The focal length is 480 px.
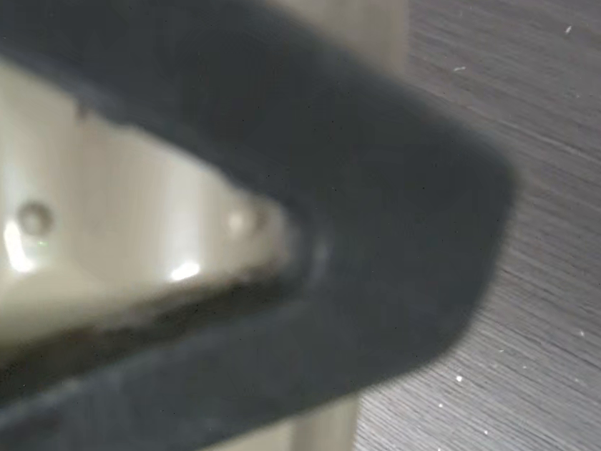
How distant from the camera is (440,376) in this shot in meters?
0.25

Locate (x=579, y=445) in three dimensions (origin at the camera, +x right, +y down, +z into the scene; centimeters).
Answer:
(11.5, 9.1, 24.5)

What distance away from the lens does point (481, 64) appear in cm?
27.3

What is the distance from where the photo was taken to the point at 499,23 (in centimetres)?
27.5

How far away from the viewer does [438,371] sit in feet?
0.82

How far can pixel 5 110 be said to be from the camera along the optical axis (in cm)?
3.7

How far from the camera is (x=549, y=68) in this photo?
0.888 ft

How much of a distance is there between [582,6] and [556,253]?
0.10 m

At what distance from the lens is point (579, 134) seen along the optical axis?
26.6 centimetres

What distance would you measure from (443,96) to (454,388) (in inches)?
5.07

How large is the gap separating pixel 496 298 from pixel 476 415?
5.1 cm

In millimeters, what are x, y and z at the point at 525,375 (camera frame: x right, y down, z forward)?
(95, 65, 250)

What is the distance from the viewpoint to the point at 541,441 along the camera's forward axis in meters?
0.24

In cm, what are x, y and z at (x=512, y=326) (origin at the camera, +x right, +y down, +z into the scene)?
(8.9, 4.5, 25.3)

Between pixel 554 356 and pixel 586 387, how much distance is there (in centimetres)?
1.6

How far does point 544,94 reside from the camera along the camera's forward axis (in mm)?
269
